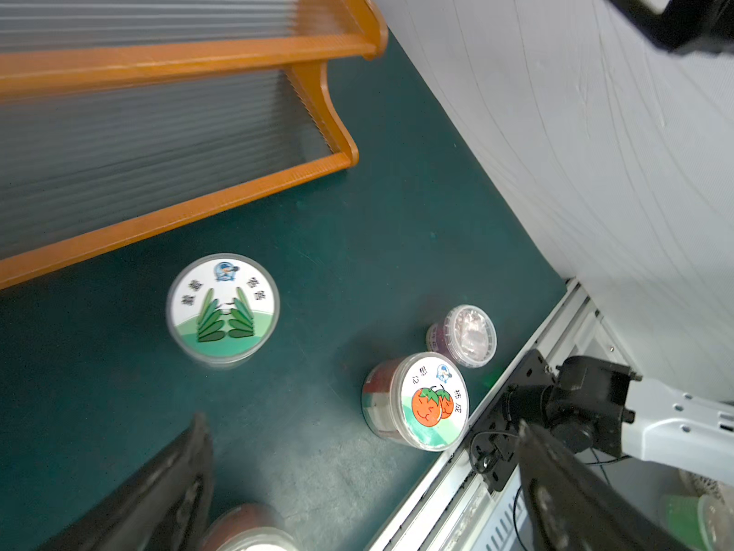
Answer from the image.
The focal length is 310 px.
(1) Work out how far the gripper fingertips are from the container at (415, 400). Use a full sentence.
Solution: Right now, the container at (415, 400) is 21.2 centimeters from the gripper tips.
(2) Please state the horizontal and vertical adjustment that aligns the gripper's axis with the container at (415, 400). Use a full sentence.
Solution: The in-plane displacement from the gripper axis to the container at (415, 400) amounts to 4.6 centimeters right and 14.9 centimeters down.
